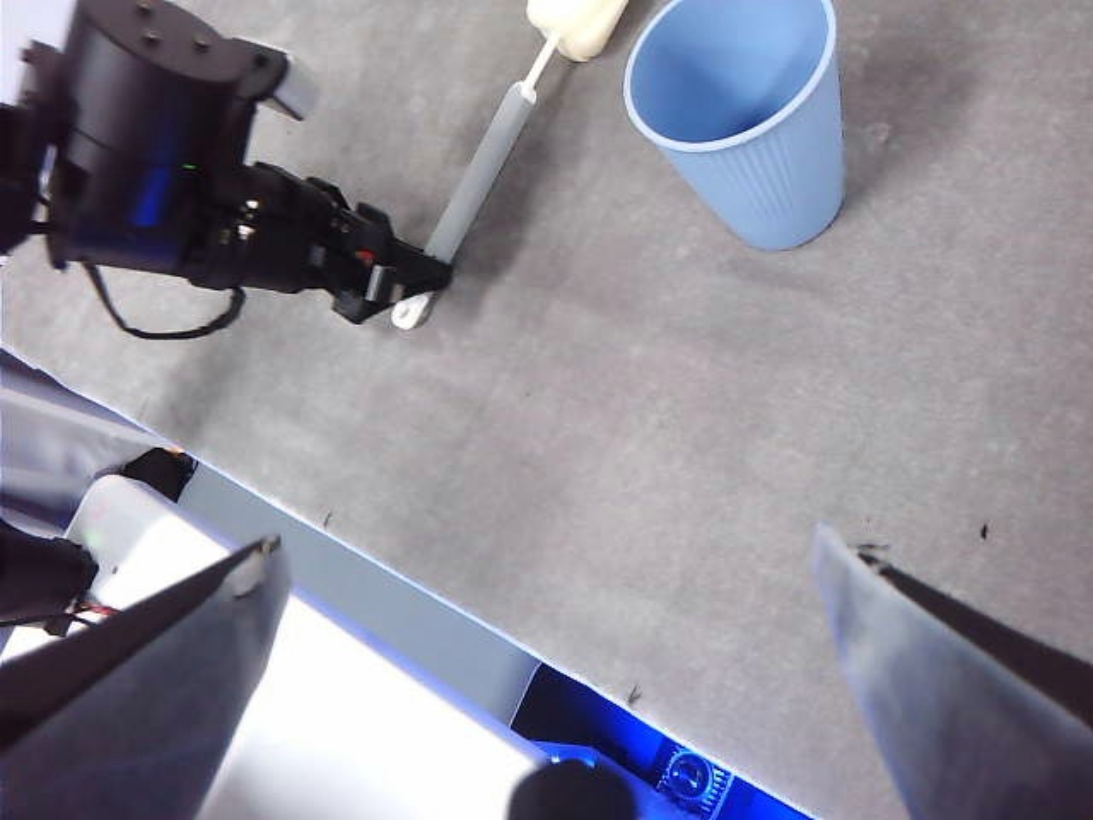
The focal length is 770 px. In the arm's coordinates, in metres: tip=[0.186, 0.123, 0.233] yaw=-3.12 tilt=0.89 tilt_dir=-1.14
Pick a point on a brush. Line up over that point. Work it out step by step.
Brush: pixel (480, 169)
Spot straight below the gripper: (792, 674)
Gap right in the image ≈ -0.153 m
Gap up in the image ≈ 0.301 m
Image right, in the arm's axes = (cos(yaw), sin(yaw)) = (cos(-3.12), sin(-3.12)) = (-1.000, -0.022)
Image up, in the arm's axes = (-sin(yaw), cos(yaw)) = (0.022, -1.000)
Move = gap right × image right + gap up × image up = -0.153 × (-1.000, -0.022) + 0.301 × (0.022, -1.000) = (0.160, -0.298) m
New position = tip + move = (0.186, 0.123) + (0.160, -0.298) = (0.346, -0.175) m
Distance to move = √(0.160² + (-0.298)²) = 0.338 m
Lined up before moving (within 0.02 m)? 0.338 ≥ 0.02, so no
